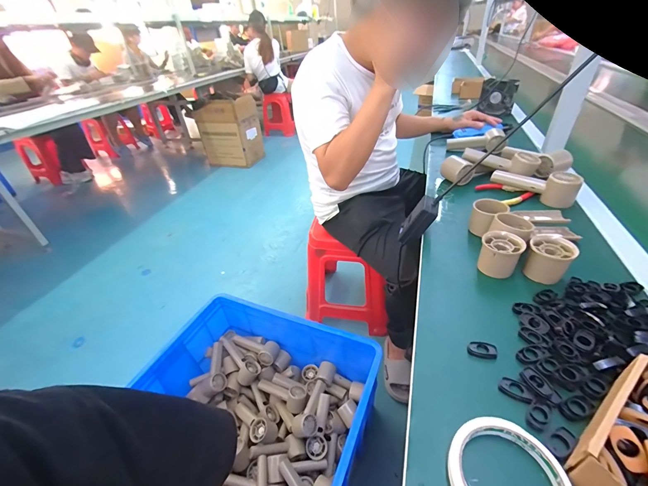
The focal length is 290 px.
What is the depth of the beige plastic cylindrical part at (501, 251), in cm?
45.6
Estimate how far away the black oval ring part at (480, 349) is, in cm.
36.0
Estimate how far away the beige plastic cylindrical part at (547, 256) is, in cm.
44.2
